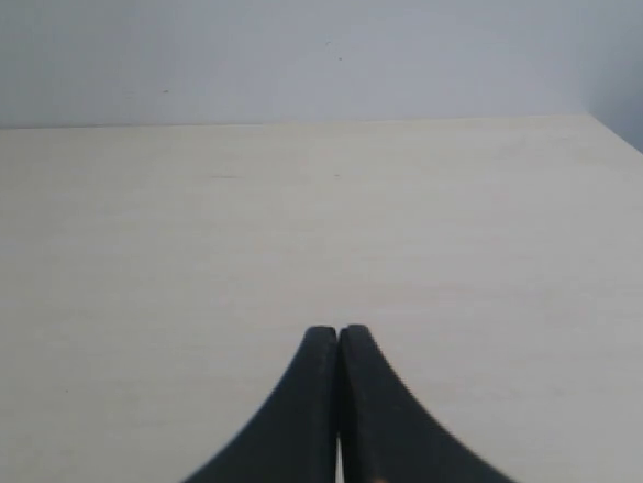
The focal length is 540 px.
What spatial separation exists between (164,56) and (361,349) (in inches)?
23.41

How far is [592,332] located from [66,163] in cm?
52.3

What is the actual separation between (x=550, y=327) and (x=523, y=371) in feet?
0.163

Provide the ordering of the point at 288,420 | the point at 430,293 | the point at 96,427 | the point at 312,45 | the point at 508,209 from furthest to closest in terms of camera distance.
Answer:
the point at 312,45 → the point at 508,209 → the point at 430,293 → the point at 96,427 → the point at 288,420

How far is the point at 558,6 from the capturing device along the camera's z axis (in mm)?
614

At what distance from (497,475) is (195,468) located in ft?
0.864

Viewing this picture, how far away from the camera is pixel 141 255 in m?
0.449

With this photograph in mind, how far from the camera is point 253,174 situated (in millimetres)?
564

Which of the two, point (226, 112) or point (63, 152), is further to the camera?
point (226, 112)

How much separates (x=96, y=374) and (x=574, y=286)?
13.59 inches

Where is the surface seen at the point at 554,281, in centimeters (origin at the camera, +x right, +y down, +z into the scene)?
(18.1, 3.1, 42.3)

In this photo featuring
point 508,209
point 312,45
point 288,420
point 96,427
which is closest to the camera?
point 288,420

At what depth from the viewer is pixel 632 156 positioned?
60.3 centimetres

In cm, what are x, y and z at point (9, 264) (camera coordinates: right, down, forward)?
(-24.7, 1.8, 43.9)

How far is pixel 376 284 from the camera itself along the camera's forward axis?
1.375ft

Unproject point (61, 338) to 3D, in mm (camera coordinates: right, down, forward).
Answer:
(-175, 65, 375)

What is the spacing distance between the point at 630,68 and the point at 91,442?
705 mm

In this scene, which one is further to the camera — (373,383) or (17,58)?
(17,58)

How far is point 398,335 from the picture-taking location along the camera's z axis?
0.375 meters

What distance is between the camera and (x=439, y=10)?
0.608 m

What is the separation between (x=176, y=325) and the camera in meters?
0.384

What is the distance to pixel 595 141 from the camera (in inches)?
25.02

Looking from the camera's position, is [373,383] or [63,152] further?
[63,152]
